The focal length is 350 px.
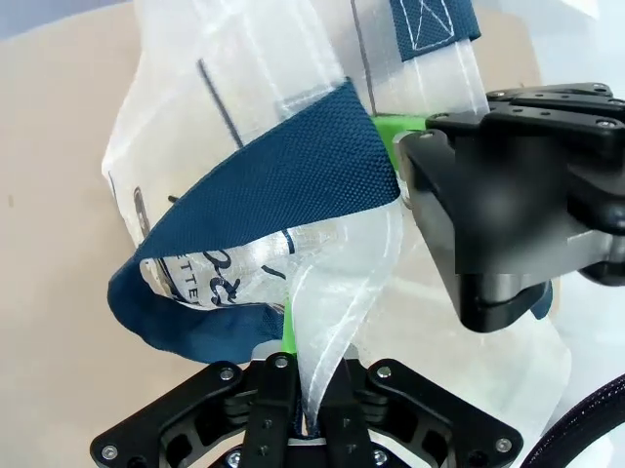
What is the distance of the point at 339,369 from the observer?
10.8 cm

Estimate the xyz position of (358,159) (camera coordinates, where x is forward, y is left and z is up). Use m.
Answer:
(0.111, -0.015, 0.026)

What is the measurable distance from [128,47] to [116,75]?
0.03m

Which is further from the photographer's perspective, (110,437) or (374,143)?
(374,143)

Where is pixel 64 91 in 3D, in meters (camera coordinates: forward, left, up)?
(0.280, 0.258, 0.154)

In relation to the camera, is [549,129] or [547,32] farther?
[547,32]

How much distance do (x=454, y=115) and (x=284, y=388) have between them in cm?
9.8

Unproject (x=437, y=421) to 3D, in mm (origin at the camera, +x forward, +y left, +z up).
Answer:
(82, -33, -49)

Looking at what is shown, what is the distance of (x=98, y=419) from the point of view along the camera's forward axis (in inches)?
12.84

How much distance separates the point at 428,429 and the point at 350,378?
29 millimetres

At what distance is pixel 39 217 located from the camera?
0.942 ft

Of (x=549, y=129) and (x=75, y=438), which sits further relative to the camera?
(x=75, y=438)

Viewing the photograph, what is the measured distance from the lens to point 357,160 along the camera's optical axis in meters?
0.11

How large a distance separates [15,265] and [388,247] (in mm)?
381

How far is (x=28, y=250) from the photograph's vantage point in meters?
0.28

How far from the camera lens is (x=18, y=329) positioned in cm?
28.5

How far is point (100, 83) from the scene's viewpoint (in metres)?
0.29

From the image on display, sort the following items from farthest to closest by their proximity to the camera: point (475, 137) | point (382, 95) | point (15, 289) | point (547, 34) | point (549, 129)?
1. point (547, 34)
2. point (15, 289)
3. point (382, 95)
4. point (475, 137)
5. point (549, 129)

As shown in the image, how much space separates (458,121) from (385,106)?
43 mm

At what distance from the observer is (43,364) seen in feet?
0.98

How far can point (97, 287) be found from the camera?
31.7 cm

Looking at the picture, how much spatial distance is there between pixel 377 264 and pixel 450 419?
5.5cm

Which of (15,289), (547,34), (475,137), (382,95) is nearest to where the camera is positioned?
(475,137)
